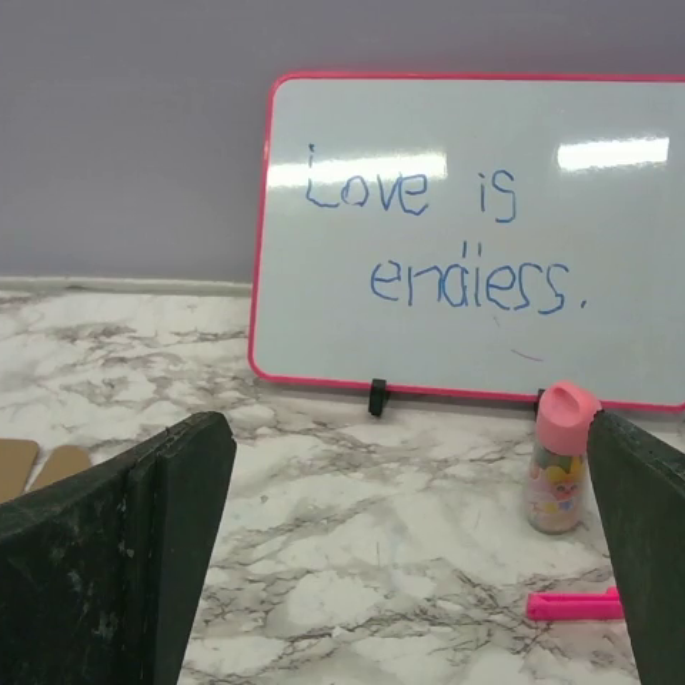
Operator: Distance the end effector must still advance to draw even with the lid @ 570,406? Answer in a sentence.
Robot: The gripper's remaining advance to be level with the lid @ 570,406 is 0.153m.
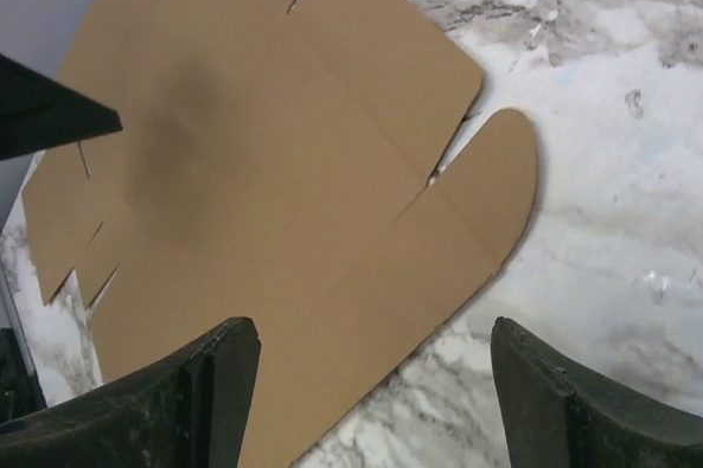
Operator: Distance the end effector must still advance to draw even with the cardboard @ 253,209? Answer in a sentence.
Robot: The gripper's remaining advance to be level with the cardboard @ 253,209 is 0.162m.
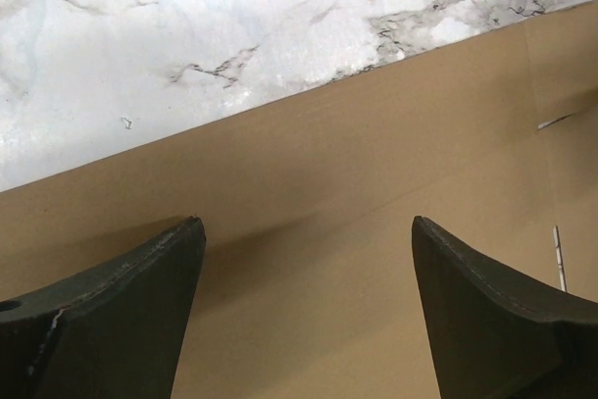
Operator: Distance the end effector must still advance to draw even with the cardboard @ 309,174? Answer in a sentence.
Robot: The gripper's remaining advance to be level with the cardboard @ 309,174 is 0.029m.
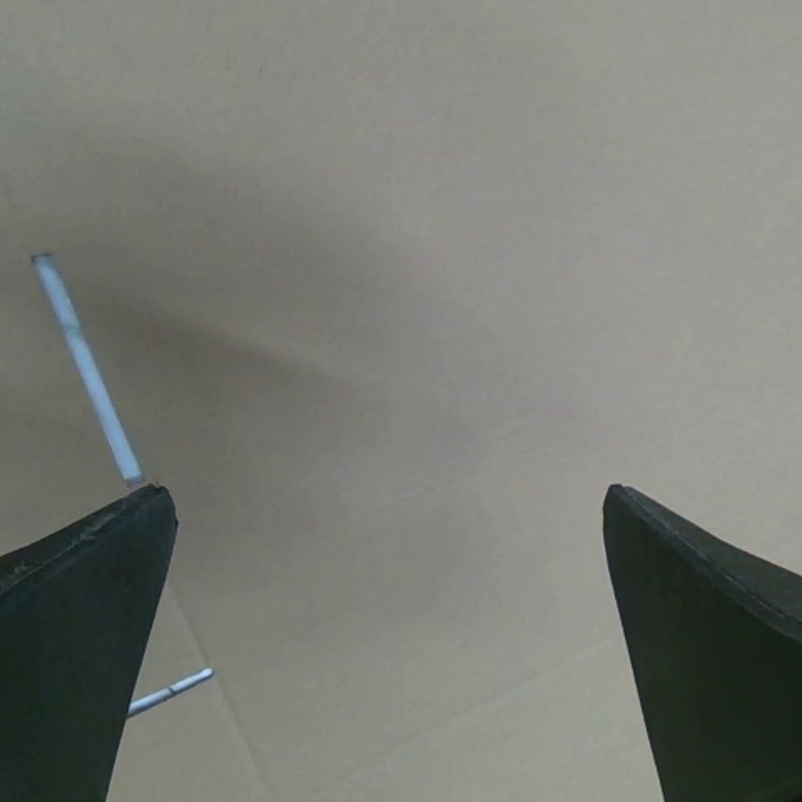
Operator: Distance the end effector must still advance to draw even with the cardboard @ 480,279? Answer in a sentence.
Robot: The gripper's remaining advance to be level with the cardboard @ 480,279 is 0.081m.
